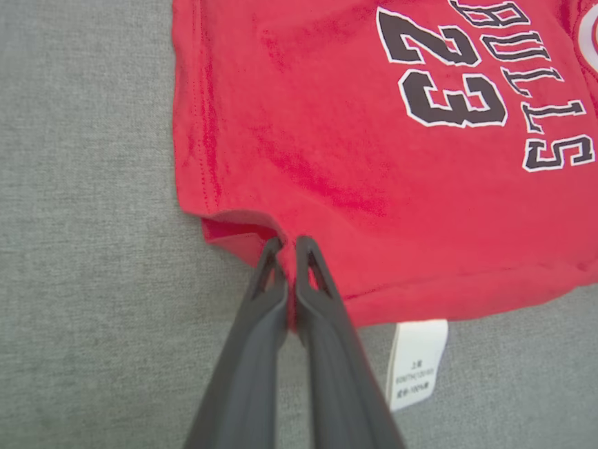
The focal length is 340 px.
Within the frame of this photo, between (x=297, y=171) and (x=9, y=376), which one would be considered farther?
(x=297, y=171)

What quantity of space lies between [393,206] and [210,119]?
0.352 ft

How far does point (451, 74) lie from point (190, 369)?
0.793 ft

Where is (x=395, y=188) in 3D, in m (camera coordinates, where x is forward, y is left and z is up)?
(0.190, -0.054, 0.020)

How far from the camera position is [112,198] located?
0.493ft

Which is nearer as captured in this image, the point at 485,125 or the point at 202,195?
the point at 202,195

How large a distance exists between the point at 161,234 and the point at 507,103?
246mm

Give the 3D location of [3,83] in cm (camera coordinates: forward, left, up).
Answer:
(15.3, 13.9, 6.7)

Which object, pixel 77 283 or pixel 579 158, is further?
pixel 579 158

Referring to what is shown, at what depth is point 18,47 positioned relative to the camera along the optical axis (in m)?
0.161

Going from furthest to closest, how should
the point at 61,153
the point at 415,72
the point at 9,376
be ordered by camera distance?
the point at 415,72 → the point at 61,153 → the point at 9,376

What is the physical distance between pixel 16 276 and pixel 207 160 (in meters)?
0.092

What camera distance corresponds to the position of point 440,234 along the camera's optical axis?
0.631 ft

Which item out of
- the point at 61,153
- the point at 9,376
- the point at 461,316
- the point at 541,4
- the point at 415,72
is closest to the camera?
the point at 9,376

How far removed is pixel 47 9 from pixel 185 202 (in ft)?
0.437

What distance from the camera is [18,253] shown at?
135 millimetres

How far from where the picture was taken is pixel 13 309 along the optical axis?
0.130m

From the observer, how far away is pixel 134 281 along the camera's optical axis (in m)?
0.144

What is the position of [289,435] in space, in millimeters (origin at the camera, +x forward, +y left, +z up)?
(143, 4, -90)

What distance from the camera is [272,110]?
0.183 metres

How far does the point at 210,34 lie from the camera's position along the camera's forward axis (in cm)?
18.4

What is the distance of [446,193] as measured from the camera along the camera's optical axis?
0.198 meters

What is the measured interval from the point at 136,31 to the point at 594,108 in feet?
1.112
